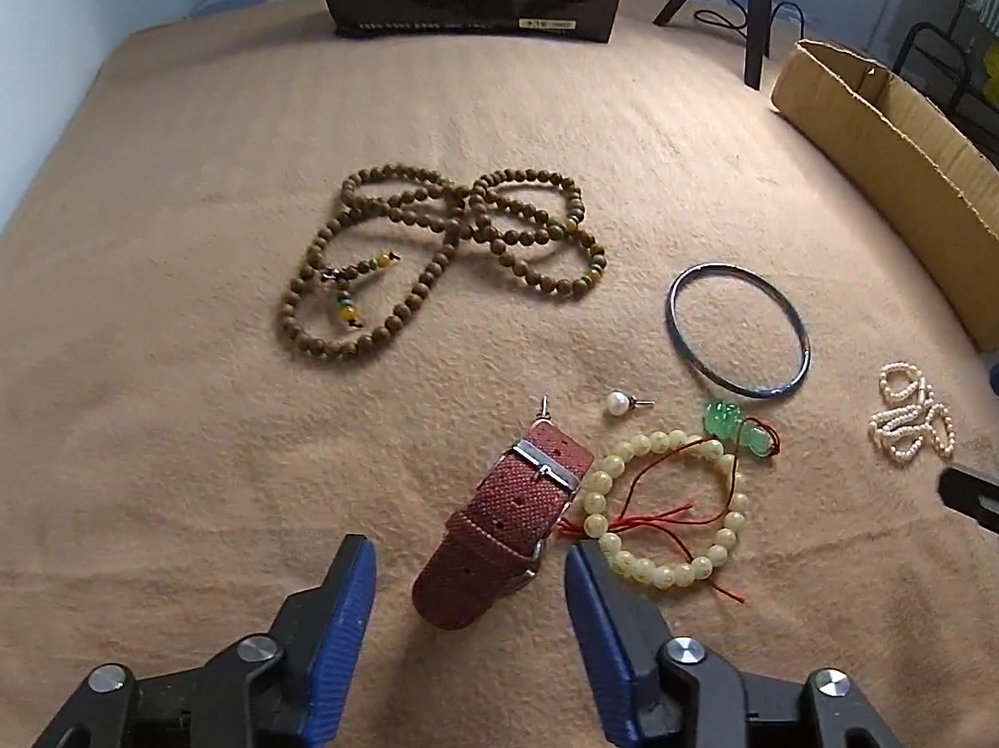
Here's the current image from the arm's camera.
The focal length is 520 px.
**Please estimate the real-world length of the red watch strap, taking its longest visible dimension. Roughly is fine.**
Probably 6 centimetres.

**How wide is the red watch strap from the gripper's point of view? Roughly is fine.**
My estimate is 2 centimetres.

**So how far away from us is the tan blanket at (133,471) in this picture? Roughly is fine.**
Looks like 17 centimetres.

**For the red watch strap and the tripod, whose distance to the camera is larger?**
The tripod is more distant.

